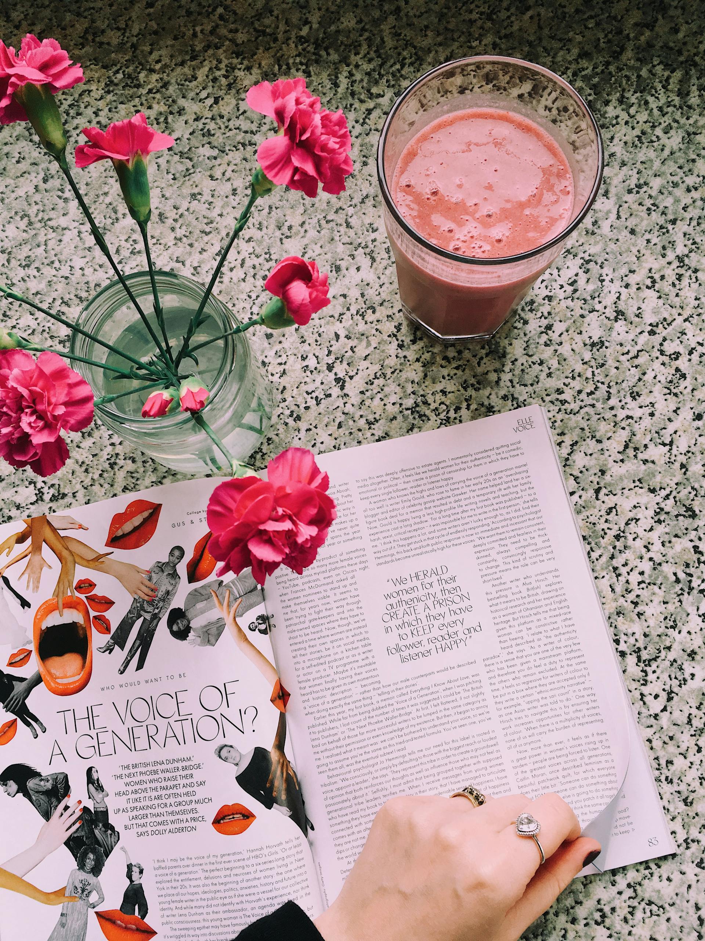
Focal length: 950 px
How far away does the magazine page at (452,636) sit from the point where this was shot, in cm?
Roughly 55.4 cm
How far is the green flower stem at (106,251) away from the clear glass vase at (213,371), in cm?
Roughly 14.0 cm
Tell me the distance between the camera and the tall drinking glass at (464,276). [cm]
Roughly 48.8 cm
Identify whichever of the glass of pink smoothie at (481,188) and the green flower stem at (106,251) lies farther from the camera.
The glass of pink smoothie
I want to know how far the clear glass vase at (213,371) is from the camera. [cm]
Roughly 52.1 cm
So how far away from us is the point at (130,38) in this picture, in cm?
Roughly 59.6 cm
